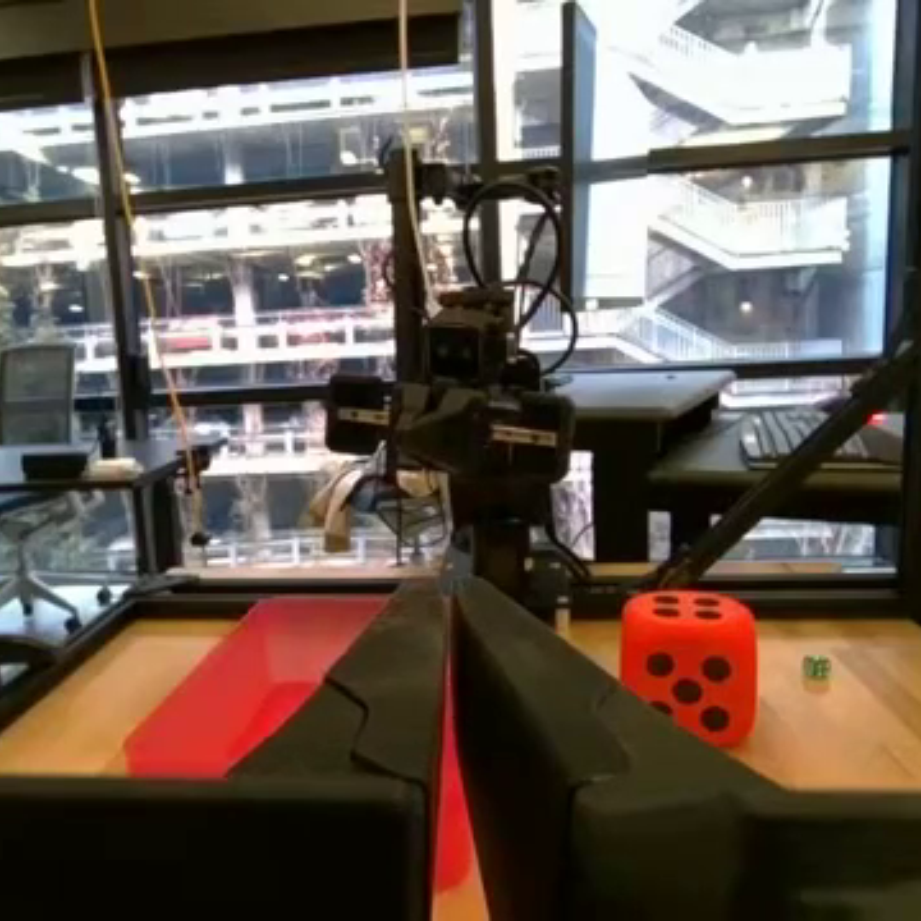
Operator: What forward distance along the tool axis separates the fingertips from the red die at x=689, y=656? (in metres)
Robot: It's 0.279 m.
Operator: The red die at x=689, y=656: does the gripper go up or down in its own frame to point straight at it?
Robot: Move the gripper down.
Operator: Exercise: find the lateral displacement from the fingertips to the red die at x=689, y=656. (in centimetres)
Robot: About 16.3 cm to the right.
